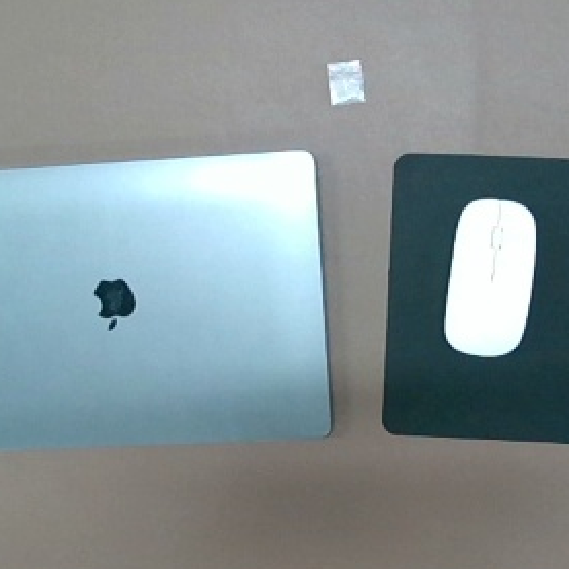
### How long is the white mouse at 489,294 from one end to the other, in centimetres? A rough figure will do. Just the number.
11

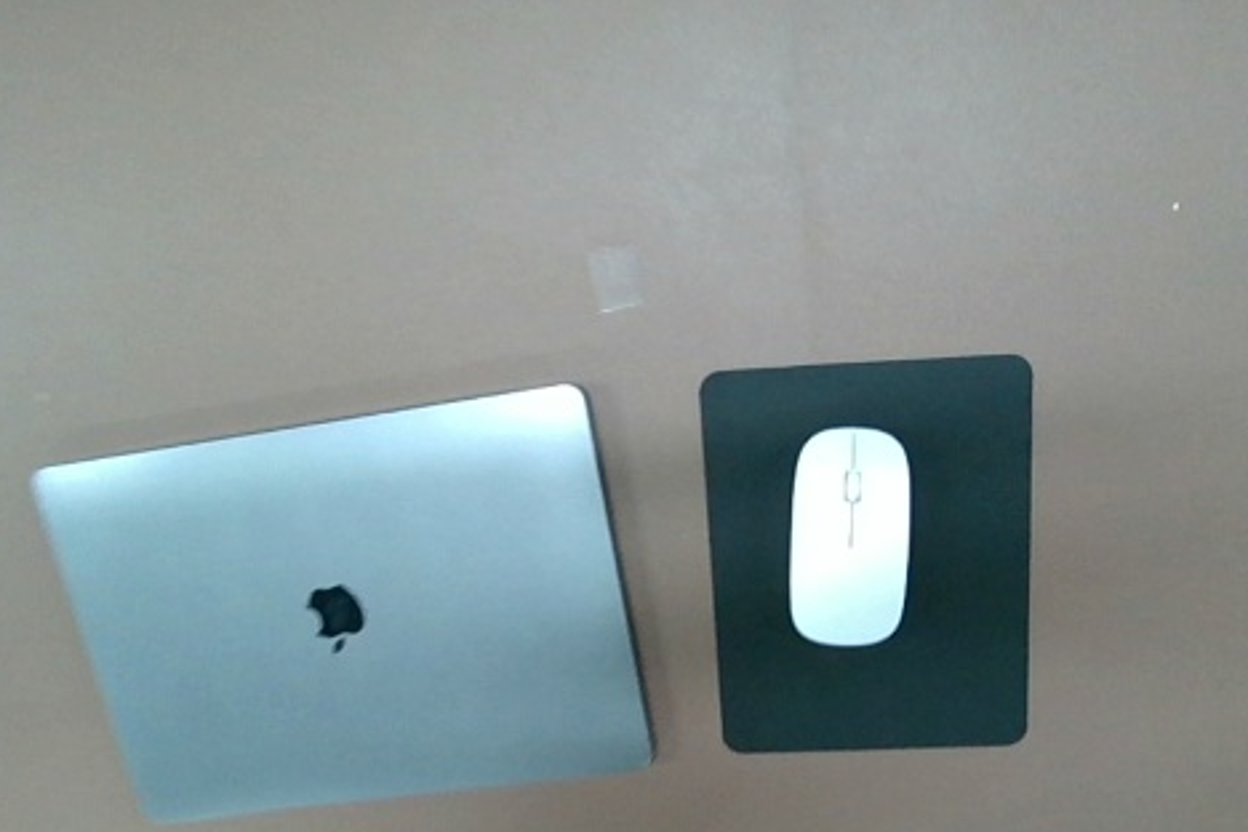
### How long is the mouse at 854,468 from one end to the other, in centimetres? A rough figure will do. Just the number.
11

